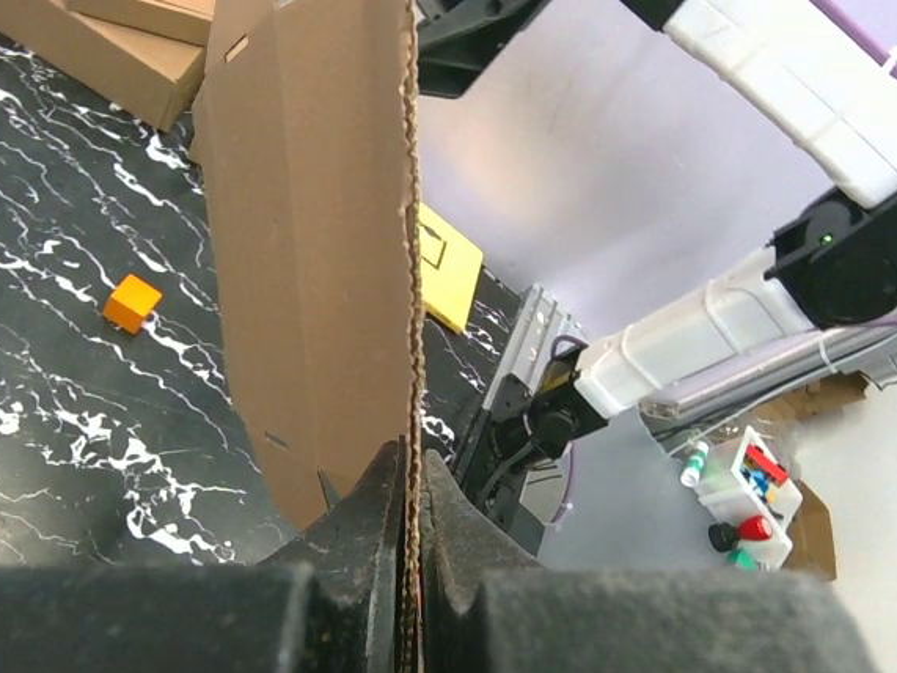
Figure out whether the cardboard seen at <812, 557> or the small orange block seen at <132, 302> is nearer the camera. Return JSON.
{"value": "small orange block"}
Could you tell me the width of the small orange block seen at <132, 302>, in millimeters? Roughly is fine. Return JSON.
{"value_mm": 31}
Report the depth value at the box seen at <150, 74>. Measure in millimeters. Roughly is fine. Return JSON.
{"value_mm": 552}
